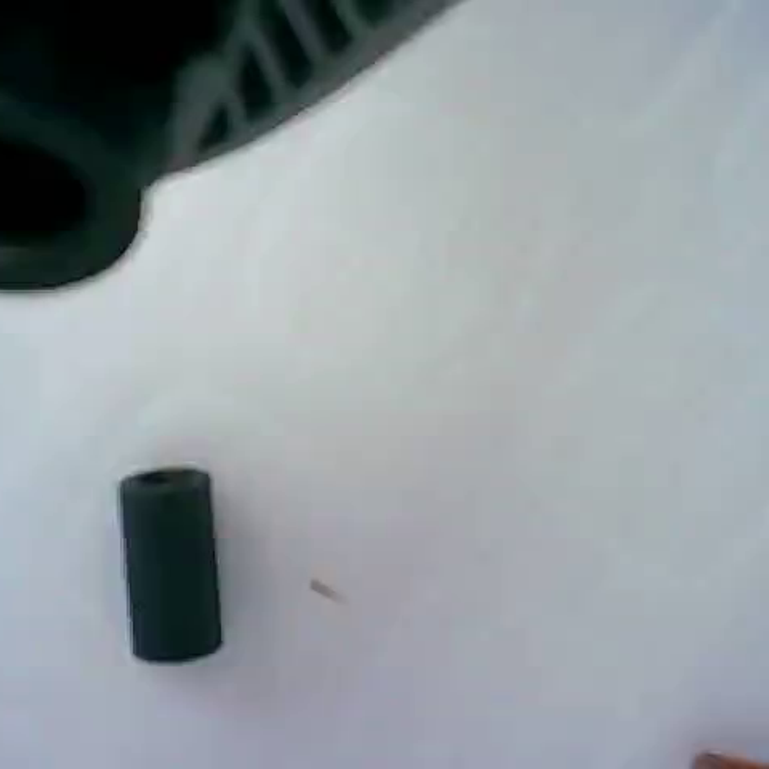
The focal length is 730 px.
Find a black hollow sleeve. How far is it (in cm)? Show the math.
Location: (164, 503)
Opposite edges: (126, 569), (216, 562)
Size in the image = √((216 − 126)² + (569 − 562)²) = 90 px
Real size ≈ 3.5 cm
Depth = focal length × real size / size in the image = 730 × 3.5 / 90 = 28.4 cm
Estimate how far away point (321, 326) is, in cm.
33.3
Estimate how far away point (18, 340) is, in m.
0.320
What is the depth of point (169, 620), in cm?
28.4
